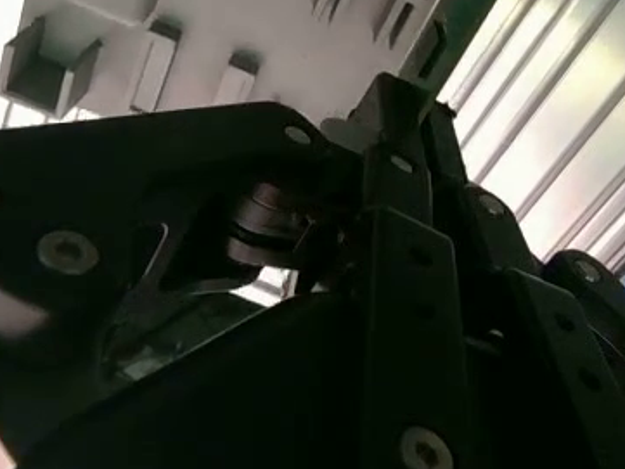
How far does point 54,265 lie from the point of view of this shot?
7.4 centimetres

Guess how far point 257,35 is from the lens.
37.9 centimetres

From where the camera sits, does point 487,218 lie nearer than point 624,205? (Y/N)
Y

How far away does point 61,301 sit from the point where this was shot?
7.1 centimetres

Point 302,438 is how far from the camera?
7.2 centimetres

